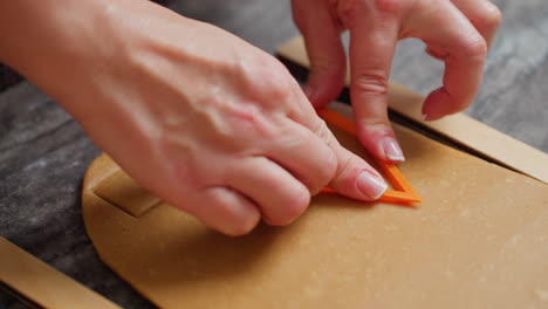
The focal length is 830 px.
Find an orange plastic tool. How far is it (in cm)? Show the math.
Position in the image: (386, 167)
Opposite edges: (323, 109), (411, 203)
Apparent size = √((411 − 323)² + (203 − 109)²) = 129 px
Actual size ≈ 5.2 cm
Depth = focal length × actual size / apparent size = 830 × 5.2 / 129 = 33.5 cm
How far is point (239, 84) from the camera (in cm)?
29.4
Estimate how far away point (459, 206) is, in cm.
32.6
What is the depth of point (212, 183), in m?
0.289
